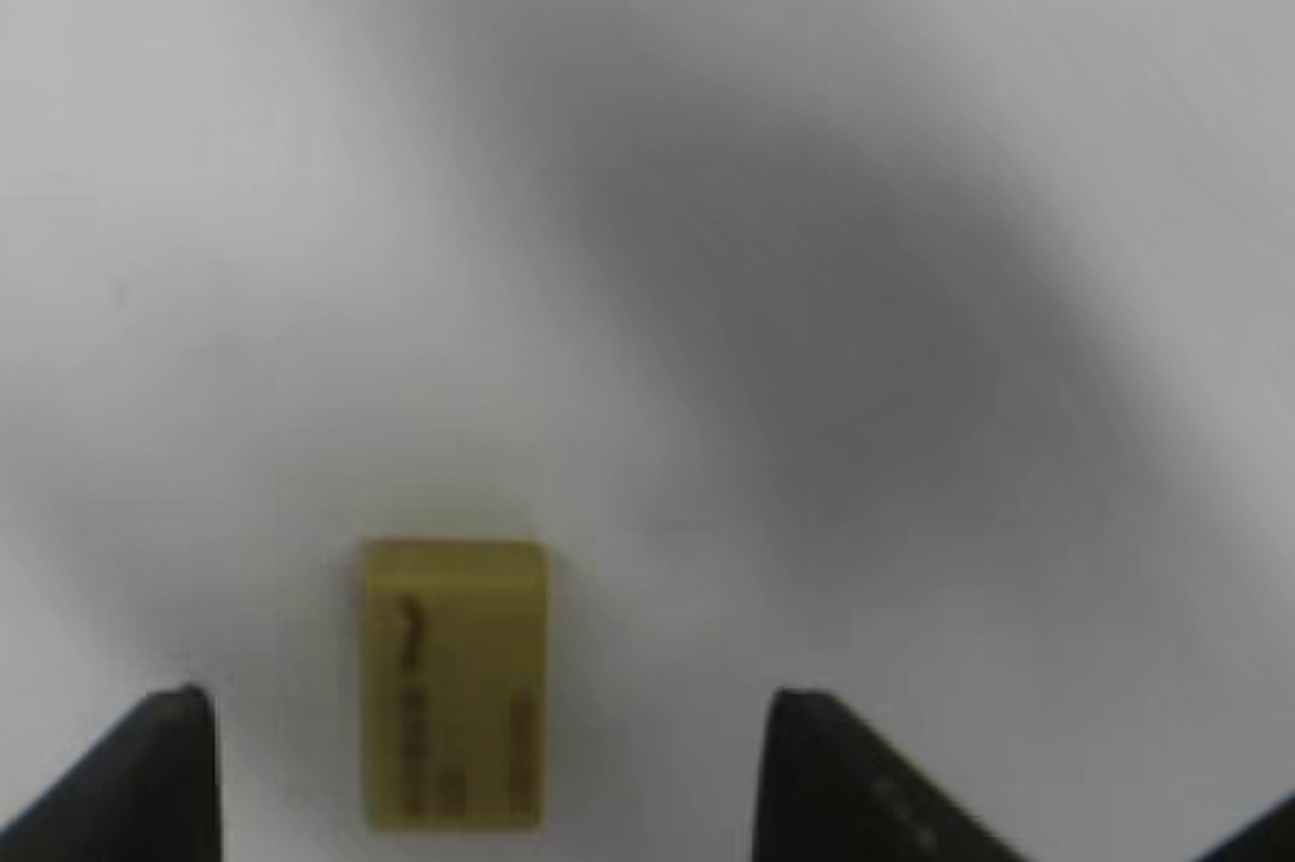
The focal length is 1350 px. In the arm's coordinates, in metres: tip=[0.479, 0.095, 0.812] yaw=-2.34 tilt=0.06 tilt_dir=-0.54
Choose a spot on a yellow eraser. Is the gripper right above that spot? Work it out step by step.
Yellow eraser: pixel (458, 687)
Going straight down, the gripper lands at: (480, 632)
Offset right in the image ~ -0.002 m
Offset up in the image ~ -0.006 m
Image right, in the arm's axes = (cos(yaw), sin(yaw)) = (cos(-2.34), sin(-2.34)) = (-0.696, -0.718)
Image up, in the arm's axes = (-sin(yaw), cos(yaw)) = (0.718, -0.696)
Move = offset right * image right + offset up * image up = -0.002 * (-0.696, -0.718) + (-0.006) * (0.718, -0.696) = (-0.003, 0.006) m
Goal = tip + move = (0.479, 0.095) + (-0.003, 0.006) = (0.476, 0.101) m
Length of the move = sqrt((-0.003)**2 + 0.006**2) = 0.007 m
Lined up (within 0.02 m)? 0.007 < 0.02, so yes
